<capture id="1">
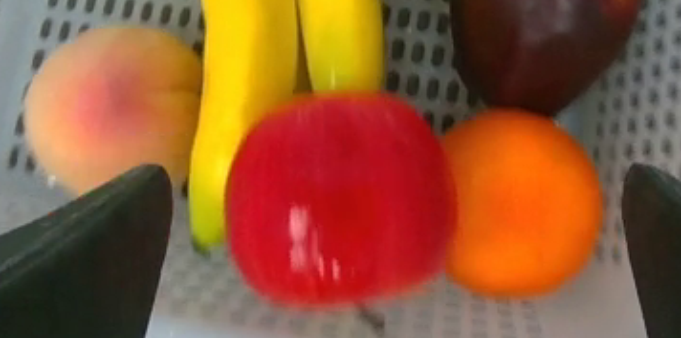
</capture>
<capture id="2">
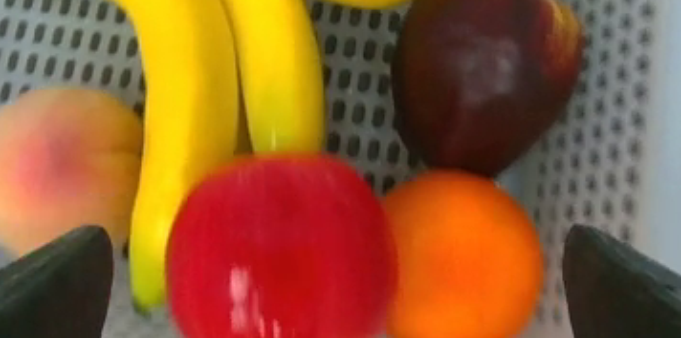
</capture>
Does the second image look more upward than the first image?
yes
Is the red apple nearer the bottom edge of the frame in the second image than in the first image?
yes
